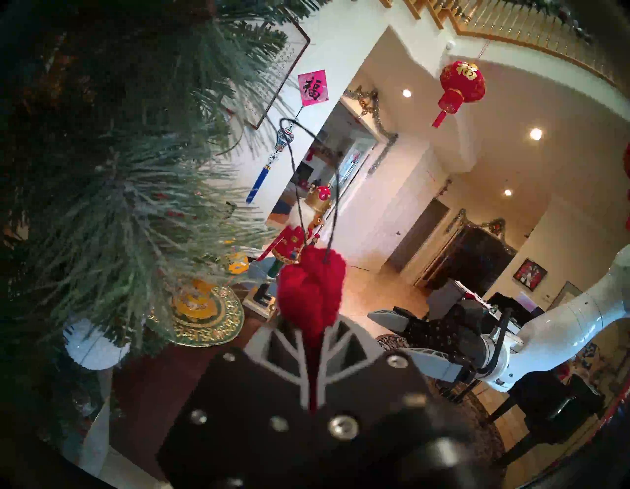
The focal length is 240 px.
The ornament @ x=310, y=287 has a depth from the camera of 0.099 m.
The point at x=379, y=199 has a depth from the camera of 3.778 m.
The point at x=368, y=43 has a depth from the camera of 1.580 m.
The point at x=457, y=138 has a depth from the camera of 2.803 m.
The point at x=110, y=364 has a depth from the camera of 0.194 m.
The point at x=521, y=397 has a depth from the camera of 1.156 m.
